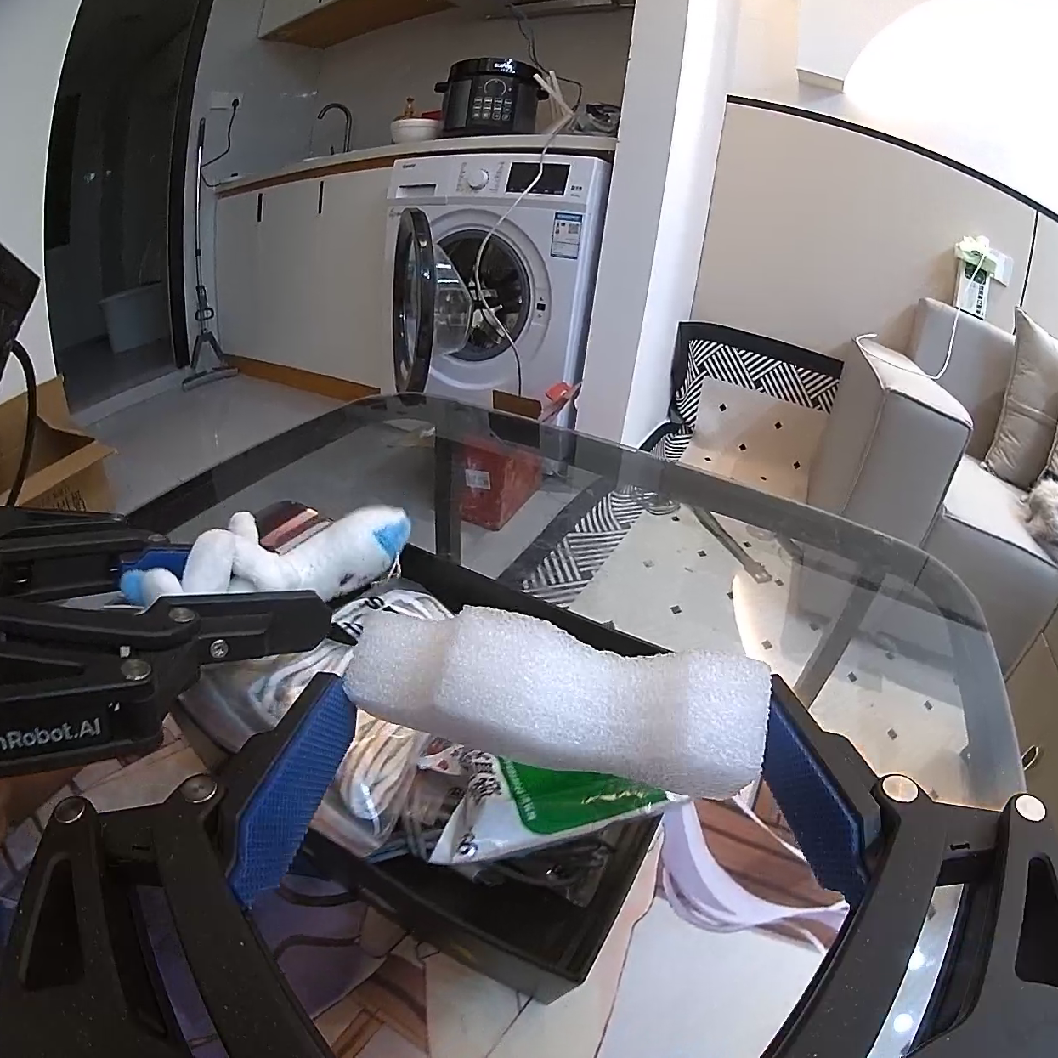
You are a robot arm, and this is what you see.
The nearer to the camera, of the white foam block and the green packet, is the white foam block.
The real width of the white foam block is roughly 1 in.
